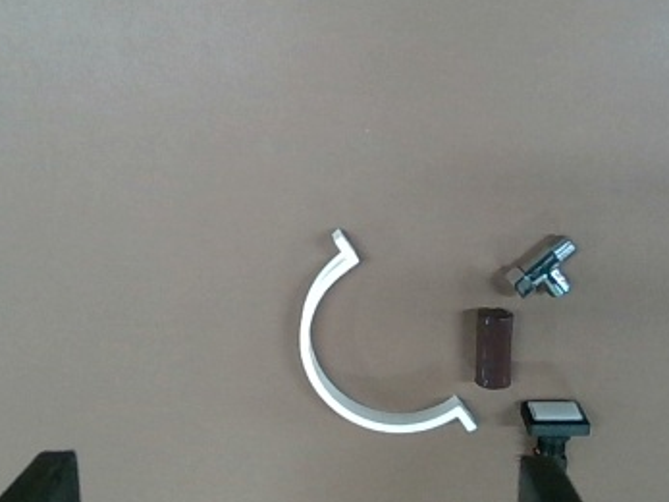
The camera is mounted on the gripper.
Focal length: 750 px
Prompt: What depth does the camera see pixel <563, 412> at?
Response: 62.1 cm.

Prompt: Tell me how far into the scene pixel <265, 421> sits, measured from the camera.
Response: 64.6 cm.

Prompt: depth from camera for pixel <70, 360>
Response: 63.5 cm.

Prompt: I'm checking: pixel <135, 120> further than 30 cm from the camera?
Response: Yes.

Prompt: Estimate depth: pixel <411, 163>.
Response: 59.6 cm.

